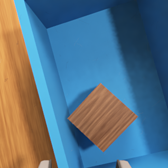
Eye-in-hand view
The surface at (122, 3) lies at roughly 22 cm from the camera.
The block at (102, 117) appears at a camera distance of 17 cm.
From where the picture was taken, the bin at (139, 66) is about 21 cm away.
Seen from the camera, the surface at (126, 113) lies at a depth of 17 cm.
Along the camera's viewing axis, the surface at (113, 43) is 22 cm out.
